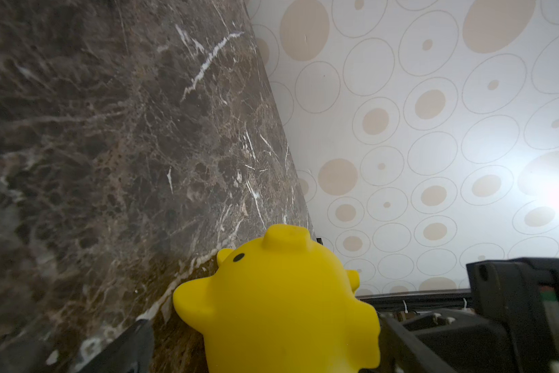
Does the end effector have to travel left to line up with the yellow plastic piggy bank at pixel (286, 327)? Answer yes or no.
no
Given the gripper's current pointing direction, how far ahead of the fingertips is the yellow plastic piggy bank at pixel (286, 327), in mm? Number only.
8
